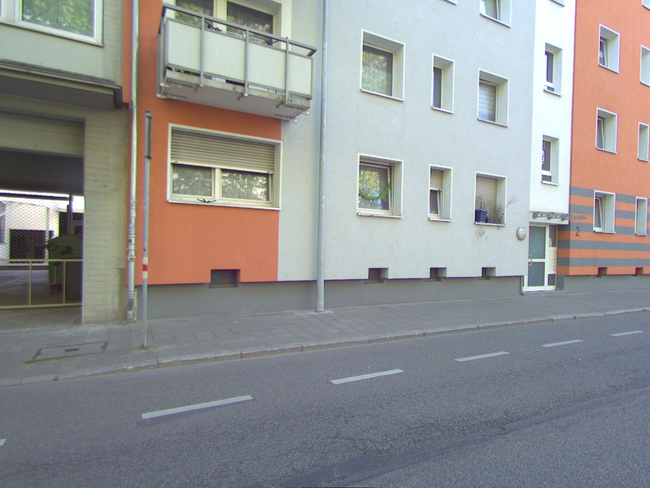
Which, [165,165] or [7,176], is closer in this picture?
[165,165]

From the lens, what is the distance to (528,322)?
26.8ft

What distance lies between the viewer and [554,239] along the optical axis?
1322 centimetres

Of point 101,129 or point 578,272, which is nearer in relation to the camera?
point 101,129

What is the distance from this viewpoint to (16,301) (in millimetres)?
8573

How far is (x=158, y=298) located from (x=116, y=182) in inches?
82.5

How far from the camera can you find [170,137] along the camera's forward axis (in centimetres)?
769

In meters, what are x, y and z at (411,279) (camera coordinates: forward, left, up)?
(10.17, -2.23, -0.86)

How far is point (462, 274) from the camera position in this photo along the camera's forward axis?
36.0 feet

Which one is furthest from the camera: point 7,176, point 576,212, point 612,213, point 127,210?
point 612,213

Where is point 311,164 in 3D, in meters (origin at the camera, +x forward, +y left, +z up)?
(8.61, 0.28, 1.63)

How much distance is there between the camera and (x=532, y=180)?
1208cm

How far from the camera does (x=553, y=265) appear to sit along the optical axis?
13236 mm

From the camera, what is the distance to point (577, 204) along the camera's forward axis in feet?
42.9

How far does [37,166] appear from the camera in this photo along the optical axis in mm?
10929

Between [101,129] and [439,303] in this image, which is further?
[439,303]

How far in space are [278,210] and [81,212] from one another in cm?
341

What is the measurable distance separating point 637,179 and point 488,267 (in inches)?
336

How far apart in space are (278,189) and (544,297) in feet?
27.2

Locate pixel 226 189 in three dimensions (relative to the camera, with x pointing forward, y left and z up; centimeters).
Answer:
(821, 200, 105)

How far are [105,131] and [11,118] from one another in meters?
1.49

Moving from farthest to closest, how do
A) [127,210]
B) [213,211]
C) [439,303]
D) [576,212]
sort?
[576,212]
[439,303]
[213,211]
[127,210]

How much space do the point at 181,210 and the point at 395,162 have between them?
16.9ft
